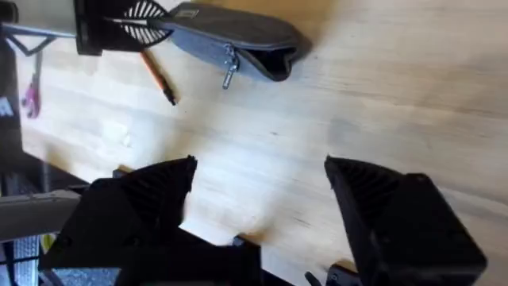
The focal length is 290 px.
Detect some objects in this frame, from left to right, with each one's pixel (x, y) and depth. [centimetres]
- pink scissors: [31, 102], 81.8 cm
- orange pen: [151, 65], 55.0 cm

